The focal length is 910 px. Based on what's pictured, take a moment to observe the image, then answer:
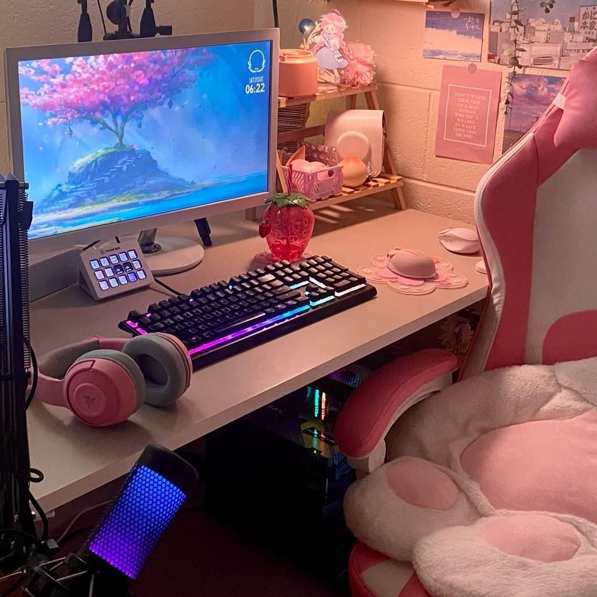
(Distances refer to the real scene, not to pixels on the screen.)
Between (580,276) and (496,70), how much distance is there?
22.7 inches

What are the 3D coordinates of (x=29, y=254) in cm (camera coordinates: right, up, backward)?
(-47, 8, -161)

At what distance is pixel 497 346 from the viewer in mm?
1619

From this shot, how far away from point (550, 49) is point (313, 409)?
0.91m

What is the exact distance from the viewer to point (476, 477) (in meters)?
1.47

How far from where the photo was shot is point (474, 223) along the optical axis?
1958 millimetres

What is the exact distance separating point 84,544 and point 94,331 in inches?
23.9

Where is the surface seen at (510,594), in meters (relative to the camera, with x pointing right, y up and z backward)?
(0.28, -0.38, -1.21)

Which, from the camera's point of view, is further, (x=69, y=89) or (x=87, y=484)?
(x=69, y=89)

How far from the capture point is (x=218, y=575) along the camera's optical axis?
2021 millimetres

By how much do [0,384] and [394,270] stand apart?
3.07ft

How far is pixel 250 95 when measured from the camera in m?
1.78

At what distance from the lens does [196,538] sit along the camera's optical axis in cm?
213

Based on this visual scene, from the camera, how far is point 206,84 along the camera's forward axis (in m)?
1.71

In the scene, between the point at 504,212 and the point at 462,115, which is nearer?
the point at 504,212

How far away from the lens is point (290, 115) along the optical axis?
6.46ft

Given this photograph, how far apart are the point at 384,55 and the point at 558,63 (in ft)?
1.45

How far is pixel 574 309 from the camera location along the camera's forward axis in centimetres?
158

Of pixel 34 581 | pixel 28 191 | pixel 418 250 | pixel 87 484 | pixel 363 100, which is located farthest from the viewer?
pixel 363 100

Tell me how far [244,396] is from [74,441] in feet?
0.77

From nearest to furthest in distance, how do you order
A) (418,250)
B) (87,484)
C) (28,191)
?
1. (87,484)
2. (28,191)
3. (418,250)

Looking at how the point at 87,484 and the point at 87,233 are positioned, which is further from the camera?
the point at 87,233

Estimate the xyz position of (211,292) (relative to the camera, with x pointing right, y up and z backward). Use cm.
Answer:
(-15, 1, -154)
